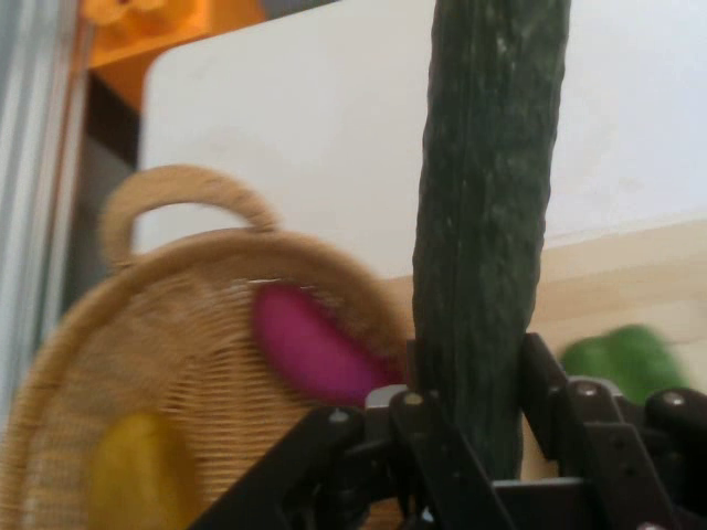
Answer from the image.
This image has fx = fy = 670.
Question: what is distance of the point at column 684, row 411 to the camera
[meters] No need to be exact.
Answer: From where the picture was taken, the point at column 684, row 411 is about 0.14 m away.

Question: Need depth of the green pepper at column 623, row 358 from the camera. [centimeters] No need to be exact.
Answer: The estimated depth of the green pepper at column 623, row 358 from the camera is 32 cm.

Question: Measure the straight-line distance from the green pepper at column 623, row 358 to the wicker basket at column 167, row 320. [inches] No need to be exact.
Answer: The Euclidean distance from the green pepper at column 623, row 358 to the wicker basket at column 167, row 320 measures 11 in.

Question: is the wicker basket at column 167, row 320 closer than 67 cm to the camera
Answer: yes

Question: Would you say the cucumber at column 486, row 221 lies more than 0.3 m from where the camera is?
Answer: no

